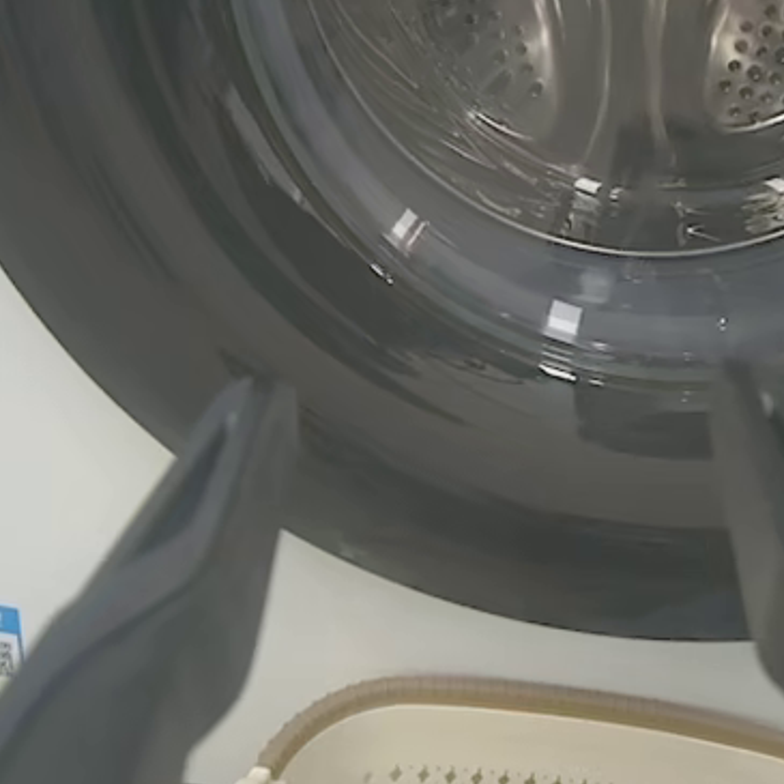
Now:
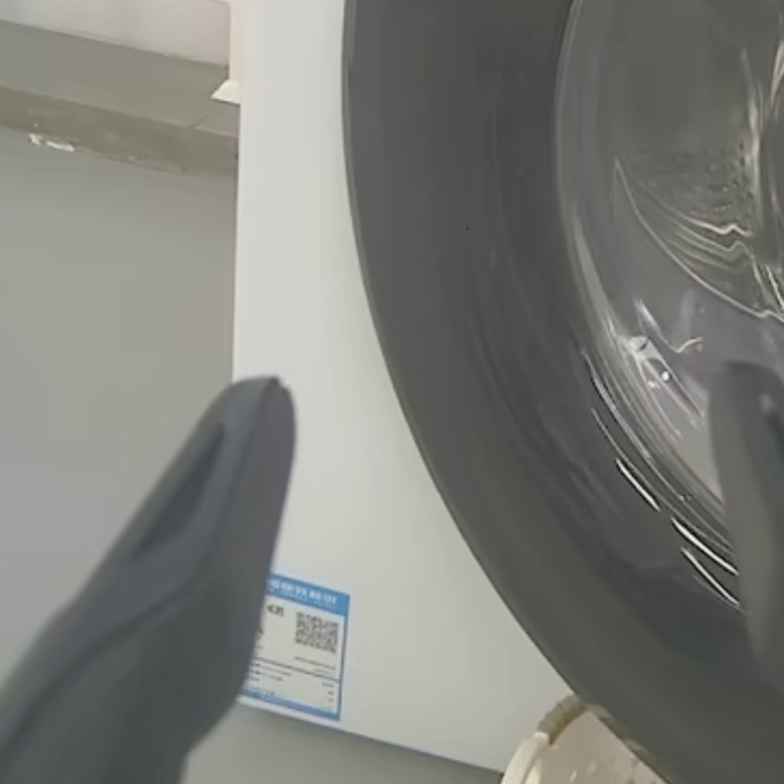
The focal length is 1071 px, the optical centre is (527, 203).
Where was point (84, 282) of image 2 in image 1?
out of view
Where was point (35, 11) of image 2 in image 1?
out of view
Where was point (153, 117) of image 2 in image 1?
out of view
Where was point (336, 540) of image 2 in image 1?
out of view
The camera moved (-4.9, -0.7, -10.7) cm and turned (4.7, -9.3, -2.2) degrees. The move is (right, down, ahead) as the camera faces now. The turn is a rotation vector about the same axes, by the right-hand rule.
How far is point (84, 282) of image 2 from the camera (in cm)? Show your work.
Same point in image 1: out of view, so can't triangulate
Estimated depth: about 100.9 cm
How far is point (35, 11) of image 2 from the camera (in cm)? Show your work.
Same point in image 1: out of view, so can't triangulate
Estimated depth: about 137.2 cm
